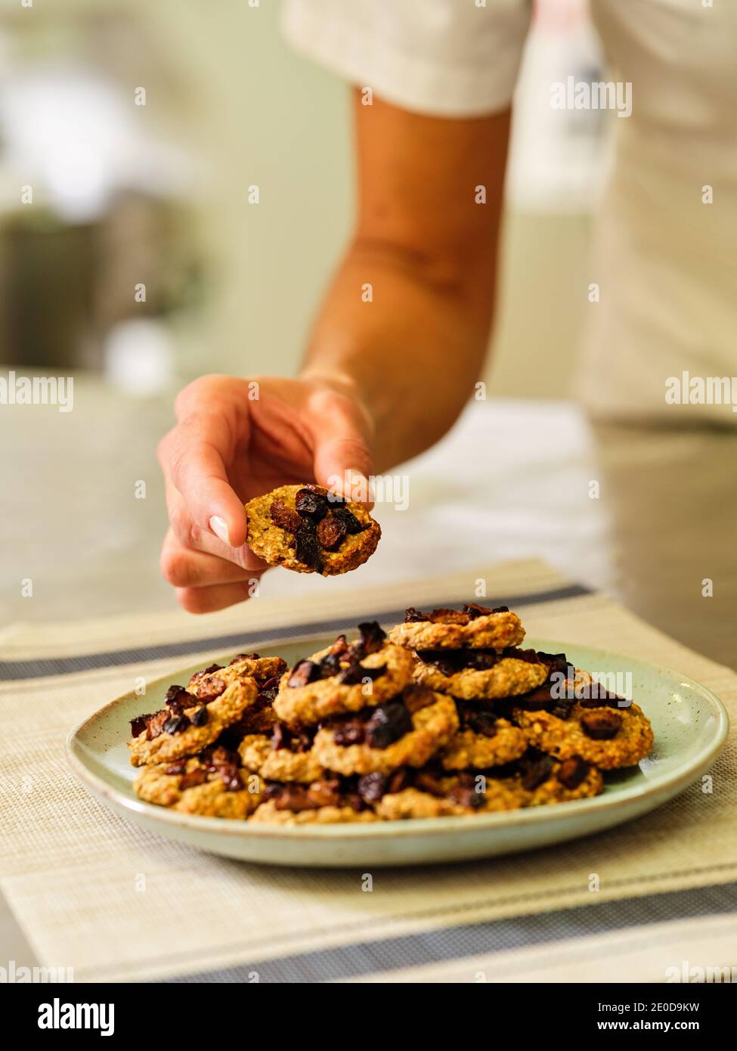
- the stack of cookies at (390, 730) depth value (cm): 75.5
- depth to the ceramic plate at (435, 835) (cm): 72.7
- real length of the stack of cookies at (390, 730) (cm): 21.2
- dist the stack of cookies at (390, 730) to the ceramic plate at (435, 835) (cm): 5.0
